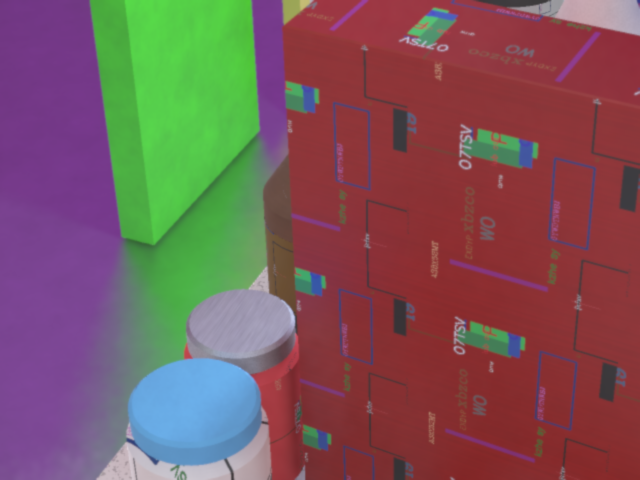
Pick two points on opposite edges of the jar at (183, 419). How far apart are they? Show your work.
True size ≈ 6.7 cm
Endpoints: (129, 419), (266, 419)
Apparent size = 266 − 129 = 137 px
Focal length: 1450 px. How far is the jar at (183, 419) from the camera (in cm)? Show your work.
Depth = focal length × true size / apparent size = 1450 × 6.7 / 137 = 70.9 cm
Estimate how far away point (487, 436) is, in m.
0.692
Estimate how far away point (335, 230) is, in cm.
67.0
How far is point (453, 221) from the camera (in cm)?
63.2
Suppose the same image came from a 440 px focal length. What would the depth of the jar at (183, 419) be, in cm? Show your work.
Depth = focal length × true size / apparent size = 440 × 6.7 / 137 = 21.5 cm
